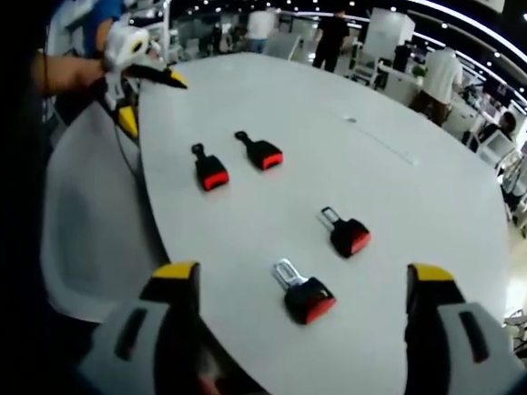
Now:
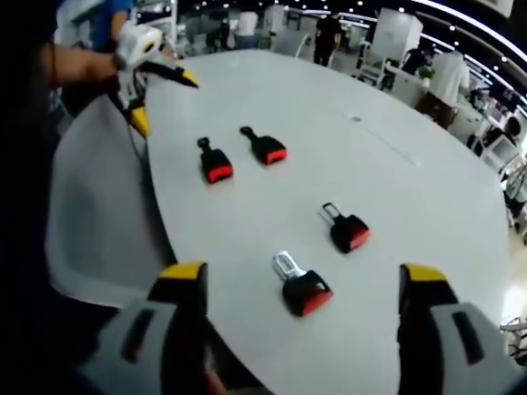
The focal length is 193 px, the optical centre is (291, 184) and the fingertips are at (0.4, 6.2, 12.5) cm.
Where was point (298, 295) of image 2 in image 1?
[301, 304]
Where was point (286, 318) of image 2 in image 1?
[288, 326]
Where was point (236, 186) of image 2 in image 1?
[232, 192]
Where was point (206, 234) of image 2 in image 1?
[202, 242]
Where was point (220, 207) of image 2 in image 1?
[216, 214]
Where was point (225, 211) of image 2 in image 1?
[222, 219]
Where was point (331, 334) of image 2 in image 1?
[335, 339]
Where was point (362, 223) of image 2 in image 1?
[363, 227]
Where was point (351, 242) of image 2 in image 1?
[352, 247]
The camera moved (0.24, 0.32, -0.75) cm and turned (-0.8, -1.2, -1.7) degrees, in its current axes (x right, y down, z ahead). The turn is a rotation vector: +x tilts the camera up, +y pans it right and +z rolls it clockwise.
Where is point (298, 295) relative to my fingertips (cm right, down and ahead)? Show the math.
In image 1: (301, 304)
Lens distortion: too large to triangulate
Depth by eye ≈ 19.9 cm
Right of the camera ≈ 0.9 cm
Down from the camera ≈ 13.1 cm
From the fingertips = (right, down, depth) − fingertips = (0.9, 13.1, 19.9) − (0.4, 6.2, 12.5) = (0.5, 6.9, 7.4) cm
If I closed now, would that point be between the fingertips? no
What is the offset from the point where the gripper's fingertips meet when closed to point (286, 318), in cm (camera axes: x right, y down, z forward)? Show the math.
In image 1: (288, 326)
Lens distortion: too large to triangulate
Depth by eye ≈ 19.7 cm
Right of the camera ≈ -0.6 cm
Down from the camera ≈ 16.6 cm
From the fingertips = (right, down, depth) − fingertips = (-0.6, 16.6, 19.7) − (0.4, 6.2, 12.5) = (-1.0, 10.4, 7.2) cm
If I closed now, would that point be between the fingertips? no
